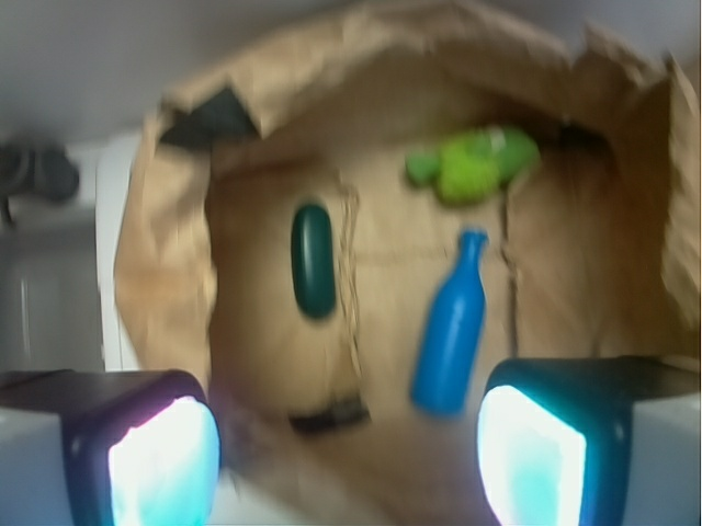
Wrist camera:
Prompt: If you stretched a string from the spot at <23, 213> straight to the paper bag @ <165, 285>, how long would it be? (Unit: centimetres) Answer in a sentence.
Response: distance from the spot at <23, 213> to the paper bag @ <165, 285> is roughly 21.8 cm

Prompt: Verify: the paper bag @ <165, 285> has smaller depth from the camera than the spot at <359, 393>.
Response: yep

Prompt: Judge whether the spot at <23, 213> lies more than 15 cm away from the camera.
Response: yep

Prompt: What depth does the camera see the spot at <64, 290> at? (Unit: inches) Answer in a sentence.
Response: The camera is separated from the spot at <64, 290> by 10.2 in.

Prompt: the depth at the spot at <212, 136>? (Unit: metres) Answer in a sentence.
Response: Relative to the camera, the spot at <212, 136> sits at a depth of 0.136 m.

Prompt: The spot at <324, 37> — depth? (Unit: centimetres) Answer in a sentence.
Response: The z-distance from the camera to the spot at <324, 37> is 14.6 cm.

